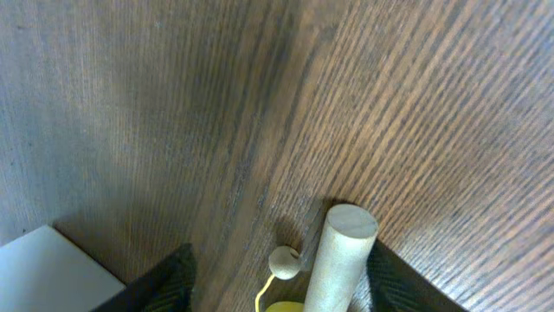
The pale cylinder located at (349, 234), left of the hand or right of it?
right
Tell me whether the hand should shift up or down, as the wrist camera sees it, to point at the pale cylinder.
up
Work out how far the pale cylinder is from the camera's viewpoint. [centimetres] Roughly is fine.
8
